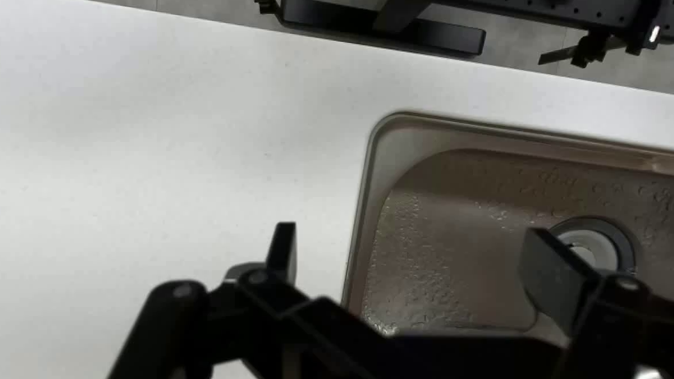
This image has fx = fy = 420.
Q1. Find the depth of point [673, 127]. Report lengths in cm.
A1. ~45.0 centimeters.

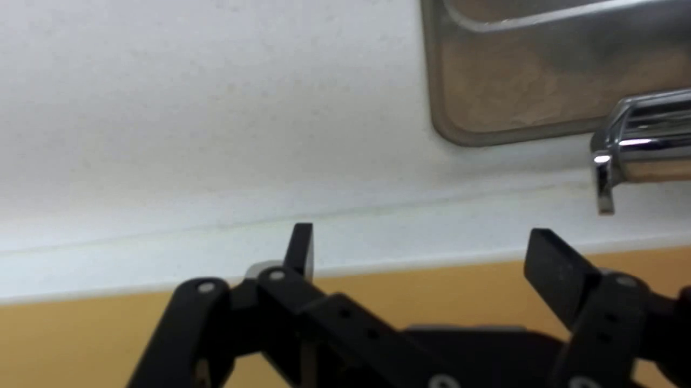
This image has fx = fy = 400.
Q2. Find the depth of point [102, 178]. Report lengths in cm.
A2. ~31.4 centimeters.

